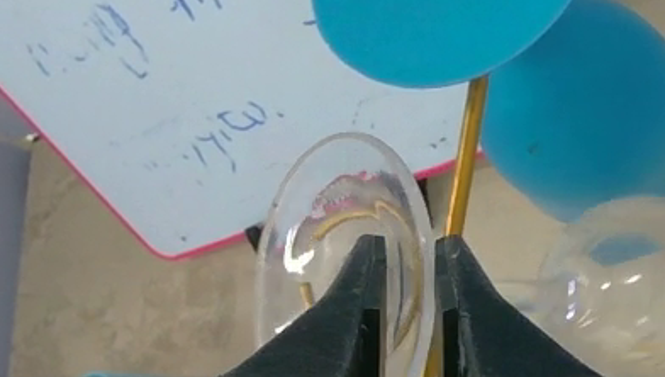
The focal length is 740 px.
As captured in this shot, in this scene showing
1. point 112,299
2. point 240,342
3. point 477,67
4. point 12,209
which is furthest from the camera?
point 12,209

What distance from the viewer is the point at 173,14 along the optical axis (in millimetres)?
541

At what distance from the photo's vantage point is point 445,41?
163 millimetres

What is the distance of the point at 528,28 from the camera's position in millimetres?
153

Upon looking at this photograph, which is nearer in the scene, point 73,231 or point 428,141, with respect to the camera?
point 428,141

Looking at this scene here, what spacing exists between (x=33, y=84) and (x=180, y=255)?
20.2 cm

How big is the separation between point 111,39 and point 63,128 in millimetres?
127

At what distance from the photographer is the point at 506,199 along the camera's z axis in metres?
0.532

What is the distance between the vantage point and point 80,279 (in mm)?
873

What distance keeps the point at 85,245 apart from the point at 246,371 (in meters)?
0.844

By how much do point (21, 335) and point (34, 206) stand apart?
6.26 inches

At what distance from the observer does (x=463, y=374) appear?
8.0 cm

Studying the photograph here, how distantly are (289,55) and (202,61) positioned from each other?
75 millimetres

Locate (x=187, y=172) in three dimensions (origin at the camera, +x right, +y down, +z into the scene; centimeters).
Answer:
(-12.1, -1.4, 64.7)

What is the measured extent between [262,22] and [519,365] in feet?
1.510

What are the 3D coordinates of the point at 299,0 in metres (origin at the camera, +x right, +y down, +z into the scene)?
(-0.021, -0.124, 0.491)

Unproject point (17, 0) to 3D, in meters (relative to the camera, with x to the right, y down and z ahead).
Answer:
(-0.238, -0.144, 0.590)

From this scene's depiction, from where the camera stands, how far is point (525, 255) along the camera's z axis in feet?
1.683

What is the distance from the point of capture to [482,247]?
0.537 m

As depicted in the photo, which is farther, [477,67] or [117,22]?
[117,22]

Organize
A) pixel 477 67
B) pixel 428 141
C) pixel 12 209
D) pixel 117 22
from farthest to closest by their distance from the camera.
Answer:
pixel 12 209
pixel 117 22
pixel 428 141
pixel 477 67

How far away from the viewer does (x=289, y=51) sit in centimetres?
52.2
